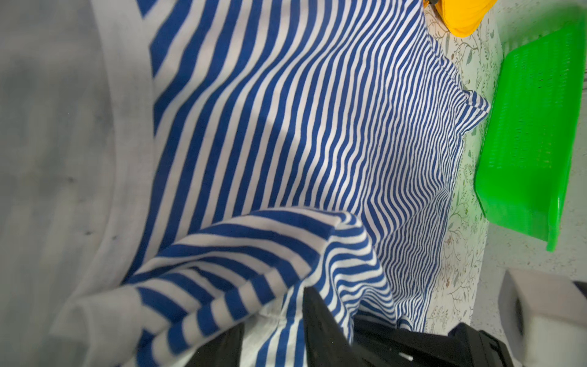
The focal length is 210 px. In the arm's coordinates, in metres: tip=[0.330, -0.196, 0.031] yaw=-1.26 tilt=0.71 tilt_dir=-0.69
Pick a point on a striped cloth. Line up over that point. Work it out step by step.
Striped cloth: at (315, 109)
Spot straight below the gripper: (257, 275)
Error right in the image ≈ 0.041 m
Error up in the image ≈ 0.089 m
Image right, in the arm's axes = (cos(yaw), sin(yaw)) = (cos(-1.26), sin(-1.26)) = (0.306, -0.952)
Image up, in the arm's axes = (-sin(yaw), cos(yaw)) = (0.952, 0.306)
Move = error right × image right + error up × image up = 0.041 × (0.306, -0.952) + 0.089 × (0.952, 0.306) = (0.097, -0.012) m
Goal = tip + move = (0.330, -0.196) + (0.097, -0.012) = (0.427, -0.208) m
Distance to move = √(0.097² + (-0.012)²) = 0.098 m
Already lined up (within 0.02 m)? 0.098 ≥ 0.02, so no
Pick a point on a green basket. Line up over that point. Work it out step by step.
Green basket: at (524, 159)
Spot straight below the gripper: (257, 275)
Error right in the image ≈ 0.438 m
Error up in the image ≈ 0.056 m
Image right, in the arm's axes = (cos(yaw), sin(yaw)) = (cos(-1.26), sin(-1.26)) = (0.306, -0.952)
Image up, in the arm's axes = (-sin(yaw), cos(yaw)) = (0.952, 0.306)
Move = error right × image right + error up × image up = 0.438 × (0.306, -0.952) + 0.056 × (0.952, 0.306) = (0.187, -0.400) m
Goal = tip + move = (0.330, -0.196) + (0.187, -0.400) = (0.517, -0.596) m
Distance to move = √(0.187² + (-0.400)²) = 0.442 m
Already lined up (within 0.02 m)? 0.442 ≥ 0.02, so no
